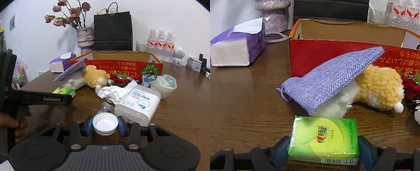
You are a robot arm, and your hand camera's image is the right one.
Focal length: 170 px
| the green tissue pack at pixel [323, 140] camera range | 0.144 m |
| depth at the red box at pixel [321, 51] | 0.251 m |
| estimated depth of the point at [227, 53] | 0.316 m |
| the point at [382, 115] depth (from camera) | 0.207 m |
| the point at [213, 88] vs the point at [378, 5] closest | the point at [213, 88] |
| the point at [250, 128] or the point at [378, 17] farther away | the point at [378, 17] |
